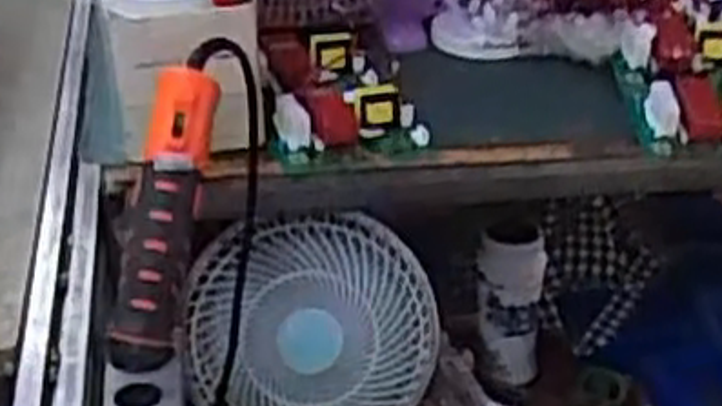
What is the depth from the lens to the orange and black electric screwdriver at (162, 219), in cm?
83.0
